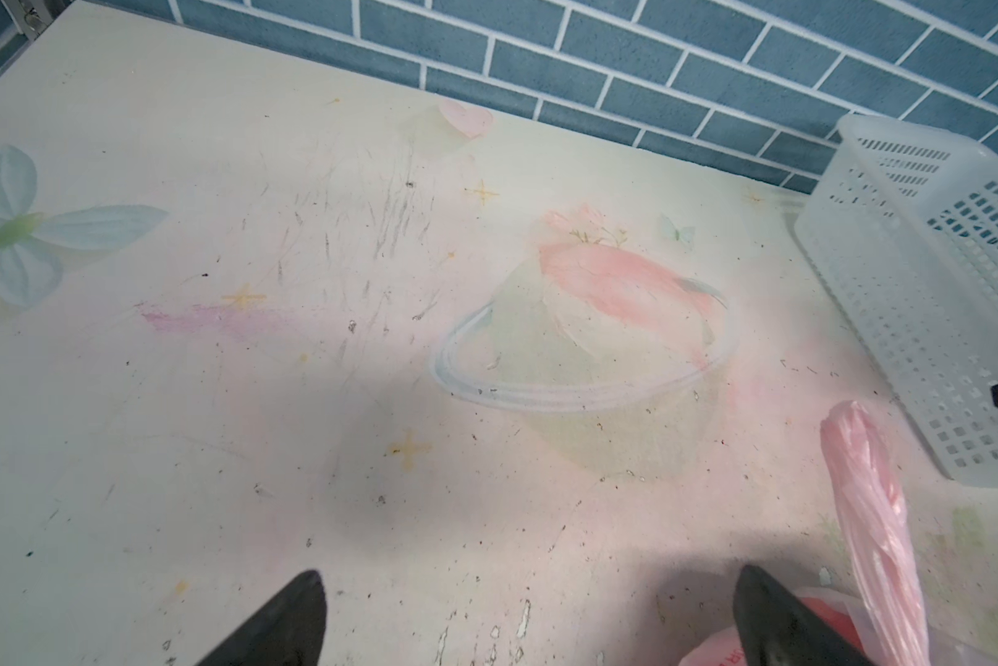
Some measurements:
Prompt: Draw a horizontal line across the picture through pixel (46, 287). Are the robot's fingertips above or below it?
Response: below

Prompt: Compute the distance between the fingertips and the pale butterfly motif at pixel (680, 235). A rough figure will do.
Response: around 381 mm

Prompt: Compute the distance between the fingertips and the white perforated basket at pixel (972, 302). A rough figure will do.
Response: around 414 mm

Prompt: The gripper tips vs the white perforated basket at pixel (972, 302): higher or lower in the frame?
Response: lower

